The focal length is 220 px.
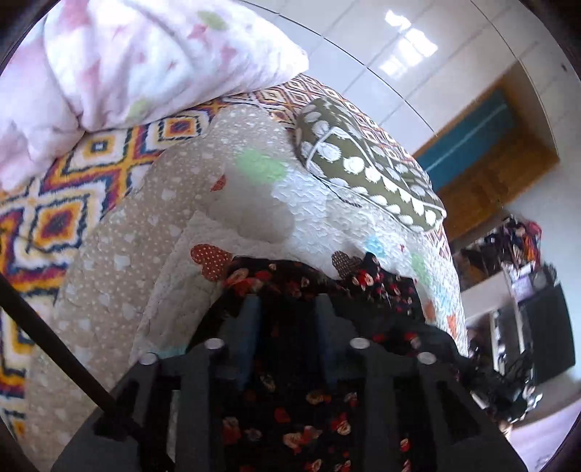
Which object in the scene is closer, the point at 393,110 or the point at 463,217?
the point at 393,110

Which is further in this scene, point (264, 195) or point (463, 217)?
point (463, 217)

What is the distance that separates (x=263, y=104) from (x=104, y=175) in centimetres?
43.9

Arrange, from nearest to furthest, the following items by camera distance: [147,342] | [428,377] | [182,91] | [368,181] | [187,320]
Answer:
[428,377] → [147,342] → [187,320] → [182,91] → [368,181]

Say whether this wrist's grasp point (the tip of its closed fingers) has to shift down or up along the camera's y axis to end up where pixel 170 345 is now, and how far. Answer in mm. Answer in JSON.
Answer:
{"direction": "down", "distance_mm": 55}

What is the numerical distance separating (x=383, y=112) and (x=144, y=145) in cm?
198.0

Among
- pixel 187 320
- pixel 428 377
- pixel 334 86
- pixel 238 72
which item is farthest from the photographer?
pixel 334 86

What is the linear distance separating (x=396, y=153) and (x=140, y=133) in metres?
0.976

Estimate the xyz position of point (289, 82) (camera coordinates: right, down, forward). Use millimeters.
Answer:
(1, -624, 703)

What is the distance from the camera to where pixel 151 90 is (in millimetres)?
191

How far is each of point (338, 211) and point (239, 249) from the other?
8.70 inches

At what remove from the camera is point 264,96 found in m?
0.532

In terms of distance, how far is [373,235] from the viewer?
42.6 centimetres

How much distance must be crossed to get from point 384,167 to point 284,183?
24.0 cm

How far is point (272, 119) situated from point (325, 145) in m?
0.168

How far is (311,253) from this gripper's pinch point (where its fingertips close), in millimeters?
191

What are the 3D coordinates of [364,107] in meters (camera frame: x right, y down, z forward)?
(0.657, -1.188, 1.602)

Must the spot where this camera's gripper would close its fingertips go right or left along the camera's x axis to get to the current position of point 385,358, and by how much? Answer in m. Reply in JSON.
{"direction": "right", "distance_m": 0.034}

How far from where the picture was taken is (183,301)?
190mm

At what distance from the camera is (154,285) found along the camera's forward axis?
0.590ft

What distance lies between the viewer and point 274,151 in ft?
1.275

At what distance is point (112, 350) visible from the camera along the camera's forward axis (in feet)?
0.422

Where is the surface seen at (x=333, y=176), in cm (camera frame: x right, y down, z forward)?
(8.1, -12.1, 38.5)

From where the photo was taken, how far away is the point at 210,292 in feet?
0.691

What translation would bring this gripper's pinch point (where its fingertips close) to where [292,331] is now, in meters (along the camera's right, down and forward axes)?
(0.003, 0.029, 0.023)

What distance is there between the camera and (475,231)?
1.851 meters

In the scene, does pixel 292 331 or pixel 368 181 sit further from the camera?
pixel 368 181
